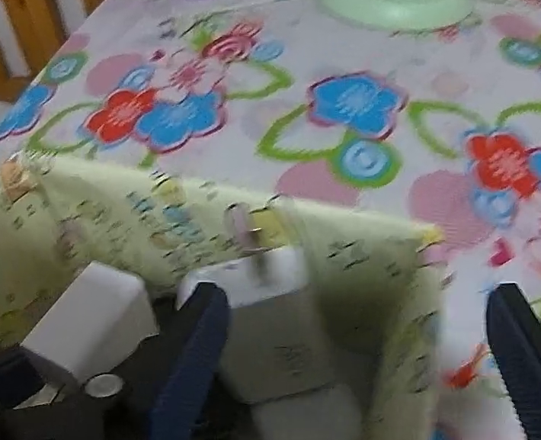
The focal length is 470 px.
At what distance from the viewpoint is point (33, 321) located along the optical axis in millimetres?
220

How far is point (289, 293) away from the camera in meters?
0.163

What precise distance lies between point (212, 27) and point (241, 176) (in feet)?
0.698

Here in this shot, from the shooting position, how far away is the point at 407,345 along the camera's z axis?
14.1cm

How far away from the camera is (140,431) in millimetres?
74

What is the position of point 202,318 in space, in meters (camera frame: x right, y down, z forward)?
(-0.016, 0.023, 0.107)

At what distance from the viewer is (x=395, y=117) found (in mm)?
340

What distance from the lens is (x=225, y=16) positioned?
459 mm

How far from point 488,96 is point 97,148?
321 mm

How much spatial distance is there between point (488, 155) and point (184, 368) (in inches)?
11.34

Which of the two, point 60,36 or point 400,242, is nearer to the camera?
point 400,242

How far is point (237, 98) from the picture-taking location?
366 mm

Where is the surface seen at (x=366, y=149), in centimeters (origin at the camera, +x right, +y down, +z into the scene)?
(6.7, -4.9, 32.0)

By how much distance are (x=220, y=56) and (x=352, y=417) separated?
33.1 centimetres

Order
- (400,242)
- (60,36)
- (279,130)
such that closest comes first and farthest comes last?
(400,242), (279,130), (60,36)

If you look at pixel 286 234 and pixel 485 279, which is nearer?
pixel 286 234

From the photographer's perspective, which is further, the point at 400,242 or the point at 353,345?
the point at 353,345

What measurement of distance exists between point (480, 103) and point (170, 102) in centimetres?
25.5

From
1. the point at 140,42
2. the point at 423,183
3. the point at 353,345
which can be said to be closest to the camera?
the point at 353,345

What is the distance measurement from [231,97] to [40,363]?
274 millimetres

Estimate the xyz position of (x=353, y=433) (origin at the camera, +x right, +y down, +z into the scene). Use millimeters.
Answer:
(32, 91, 182)

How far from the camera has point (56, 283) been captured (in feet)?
0.772

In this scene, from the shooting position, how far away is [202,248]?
0.654 feet
